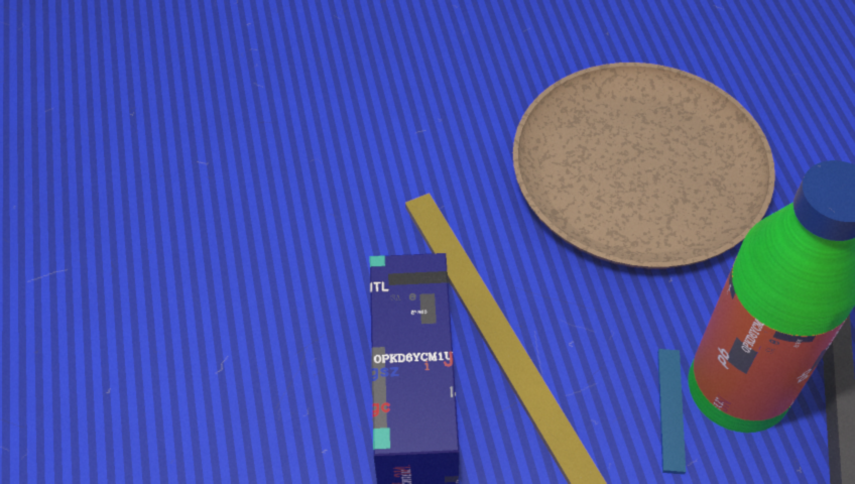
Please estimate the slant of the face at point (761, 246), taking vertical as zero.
~22°
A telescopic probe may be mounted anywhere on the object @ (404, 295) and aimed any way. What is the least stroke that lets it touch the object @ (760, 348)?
~4.9 inches
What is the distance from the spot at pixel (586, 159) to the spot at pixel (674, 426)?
~6.9 inches
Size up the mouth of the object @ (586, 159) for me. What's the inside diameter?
~5.7 inches
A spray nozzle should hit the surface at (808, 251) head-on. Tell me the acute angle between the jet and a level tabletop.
~22°
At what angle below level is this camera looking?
~56°
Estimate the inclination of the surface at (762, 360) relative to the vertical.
~0°
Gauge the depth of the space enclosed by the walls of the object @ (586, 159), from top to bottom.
~0.5 inches
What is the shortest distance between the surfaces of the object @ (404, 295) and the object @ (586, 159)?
~2.6 inches
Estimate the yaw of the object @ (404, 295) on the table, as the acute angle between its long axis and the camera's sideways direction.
~87°
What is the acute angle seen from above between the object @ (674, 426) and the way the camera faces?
~6°
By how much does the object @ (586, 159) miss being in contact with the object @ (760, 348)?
~1.6 inches
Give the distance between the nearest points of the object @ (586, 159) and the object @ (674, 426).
~1.8 inches
